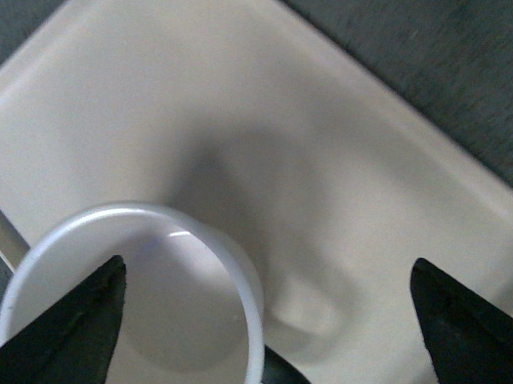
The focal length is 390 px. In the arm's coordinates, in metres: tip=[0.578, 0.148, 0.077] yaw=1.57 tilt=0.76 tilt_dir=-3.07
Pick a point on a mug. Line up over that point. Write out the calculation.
Mug: at (192, 352)
Where the gripper would land: (263, 272)
Offset right in the picture ≈ -0.038 m
Offset up in the picture ≈ -0.042 m
Picture right, in the arm's axes = (cos(yaw), sin(yaw)) = (cos(1.57), sin(1.57)) = (0.001, 1.000)
Picture up, in the arm's axes = (-sin(yaw), cos(yaw)) = (-1.000, 0.001)
Move = offset right · picture right + offset up · picture up = -0.038 · (0.001, 1.000) + (-0.042) · (-1.000, 0.001) = (0.042, -0.038) m
Goal = tip + move = (0.578, 0.148) + (0.042, -0.038) = (0.620, 0.110) m
Length of the move = √(0.042² + (-0.038)²) = 0.057 m
Lined up already (within 0.02 m)? 0.057 ≥ 0.02, so no
